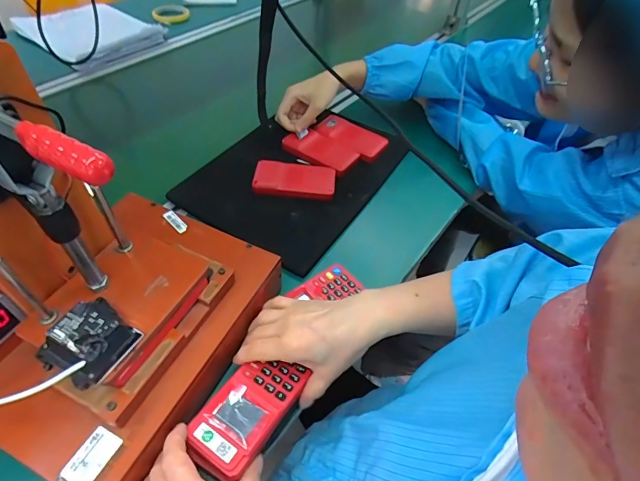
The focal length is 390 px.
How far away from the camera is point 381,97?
69.2 cm

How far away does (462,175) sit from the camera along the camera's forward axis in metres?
0.662

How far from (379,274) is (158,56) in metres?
0.699

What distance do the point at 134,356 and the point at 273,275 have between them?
17.5 cm

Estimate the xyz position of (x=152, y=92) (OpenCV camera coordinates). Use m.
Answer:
(-0.387, -0.341, 0.908)

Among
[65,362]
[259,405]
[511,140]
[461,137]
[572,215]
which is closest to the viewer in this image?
[65,362]

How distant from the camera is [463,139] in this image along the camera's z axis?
0.673 meters

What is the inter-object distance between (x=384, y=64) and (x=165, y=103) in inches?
21.42

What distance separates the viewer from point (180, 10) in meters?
1.059

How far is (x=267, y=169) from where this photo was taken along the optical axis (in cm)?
59.4

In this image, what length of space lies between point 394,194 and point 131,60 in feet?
2.079

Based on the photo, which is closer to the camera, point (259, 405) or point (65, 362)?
point (65, 362)

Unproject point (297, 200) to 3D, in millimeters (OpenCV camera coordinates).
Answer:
(-34, -59, 584)

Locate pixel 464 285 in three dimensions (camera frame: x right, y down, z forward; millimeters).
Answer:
(138, 43, 377)

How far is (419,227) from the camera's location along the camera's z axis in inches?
23.66

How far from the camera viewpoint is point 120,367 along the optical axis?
0.317 m

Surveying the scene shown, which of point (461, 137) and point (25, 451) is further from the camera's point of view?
point (461, 137)

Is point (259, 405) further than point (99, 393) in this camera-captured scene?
Yes

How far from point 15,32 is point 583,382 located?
4.024ft

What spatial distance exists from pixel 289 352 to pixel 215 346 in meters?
0.092

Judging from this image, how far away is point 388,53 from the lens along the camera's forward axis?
0.655 metres

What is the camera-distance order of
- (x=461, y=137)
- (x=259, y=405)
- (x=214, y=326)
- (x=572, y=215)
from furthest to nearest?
1. (x=461, y=137)
2. (x=572, y=215)
3. (x=214, y=326)
4. (x=259, y=405)

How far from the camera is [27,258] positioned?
1.086 feet
